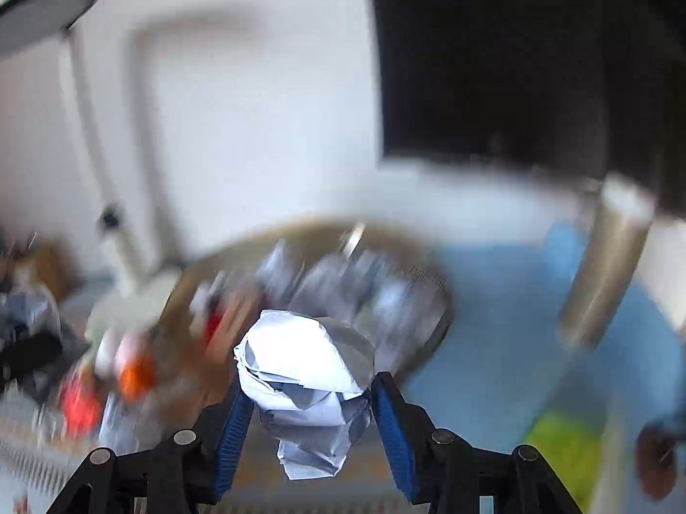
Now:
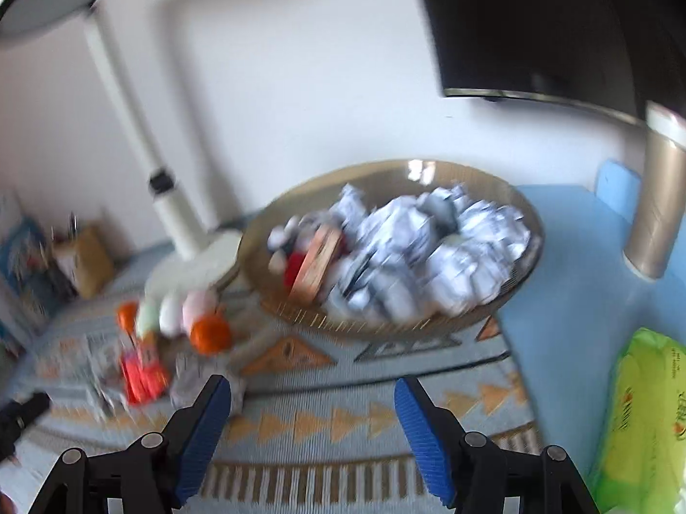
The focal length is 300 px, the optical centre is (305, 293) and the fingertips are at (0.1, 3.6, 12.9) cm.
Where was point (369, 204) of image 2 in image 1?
[300, 260]
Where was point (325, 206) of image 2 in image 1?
[257, 260]
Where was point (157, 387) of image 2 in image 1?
[91, 420]
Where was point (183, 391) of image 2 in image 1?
[112, 428]
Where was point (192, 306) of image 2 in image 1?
[125, 349]
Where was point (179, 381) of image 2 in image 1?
[108, 419]
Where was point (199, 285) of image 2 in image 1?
[136, 323]
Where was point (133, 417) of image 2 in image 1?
[68, 446]
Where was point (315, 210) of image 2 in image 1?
[247, 264]
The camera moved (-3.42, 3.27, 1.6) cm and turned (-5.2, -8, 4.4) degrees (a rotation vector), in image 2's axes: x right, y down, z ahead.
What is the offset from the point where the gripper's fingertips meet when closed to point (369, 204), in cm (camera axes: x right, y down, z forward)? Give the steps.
Match in image 1: (300, 260)
Lens distortion: too large to triangulate
Estimated depth ~ 33.3 cm
Right of the camera ~ 7.5 cm
Down from the camera ~ -10.5 cm
Offset = (right, down, depth) - fingertips = (7.5, -10.5, 33.3) - (0.1, 3.6, 12.9) = (7.4, -14.1, 20.4) cm
Between the fingers? no
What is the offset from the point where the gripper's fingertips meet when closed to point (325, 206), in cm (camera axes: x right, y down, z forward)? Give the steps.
Match in image 1: (257, 260)
Lens distortion: small
With the camera's turn undone = (257, 260) rotated by (5.2, 8, -4.4) degrees = (295, 235)
Parallax in x = 295 - 325 = -30 px
Pixels from centre = 295 - 305 = -10 px
Depth = (focal length * move right - pixels from centre * move ahead) / parallax = (300 * (-3.42) - (-10) * 1.6) / (-30) = (-1026 - (-16)) / (-30) = -1010 / (-30) = 33.7 cm
Right of the camera ~ 2.3 cm
Down from the camera ~ -10.1 cm
Offset = (right, down, depth) - fingertips = (2.3, -10.1, 33.7) - (0.1, 3.6, 12.9) = (2.2, -13.7, 20.8) cm
Between the fingers? no
